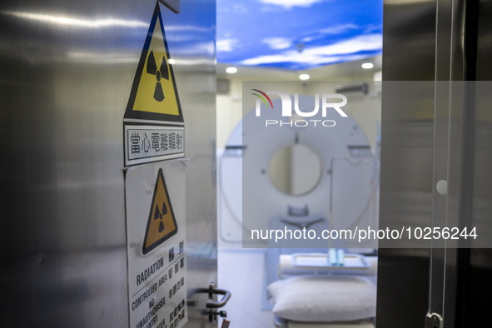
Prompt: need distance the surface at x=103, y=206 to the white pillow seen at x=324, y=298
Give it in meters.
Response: 1.965 meters

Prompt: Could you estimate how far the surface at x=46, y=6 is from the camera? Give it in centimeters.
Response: 145.1 centimeters

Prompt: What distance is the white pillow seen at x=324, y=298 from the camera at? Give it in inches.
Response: 127.5 inches

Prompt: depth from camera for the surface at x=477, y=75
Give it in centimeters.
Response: 194.9 centimeters

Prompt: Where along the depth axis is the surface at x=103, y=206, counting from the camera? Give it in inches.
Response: 63.2 inches

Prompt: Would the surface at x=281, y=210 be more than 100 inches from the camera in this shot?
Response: Yep

